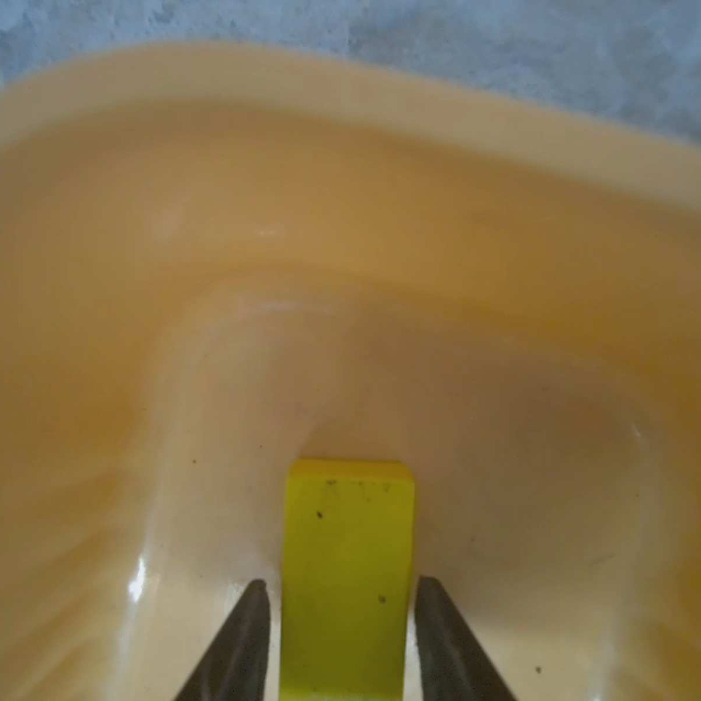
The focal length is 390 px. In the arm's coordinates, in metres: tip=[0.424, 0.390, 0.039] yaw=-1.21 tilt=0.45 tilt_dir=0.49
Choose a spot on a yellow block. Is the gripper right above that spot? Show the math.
Yellow block: pixel (349, 500)
Going straight down, the gripper lands at: (348, 589)
Offset right in the image ≈ 0.001 m
Offset up in the image ≈ 0.022 m
Image right, in the arm's axes = (cos(yaw), sin(yaw)) = (cos(-1.21), sin(-1.21)) = (0.353, -0.936)
Image up, in the arm's axes = (-sin(yaw), cos(yaw)) = (0.936, 0.353)
Move = offset right * image right + offset up * image up = 0.001 * (0.353, -0.936) + 0.022 * (0.936, 0.353) = (0.021, 0.007) m
New position = tip + move = (0.424, 0.390) + (0.021, 0.007) = (0.445, 0.397) m
Distance to move = sqrt(0.021^2 + 0.007^2) = 0.022 m
Lined up (within 0.02 m)? 0.022 >= 0.02, so no
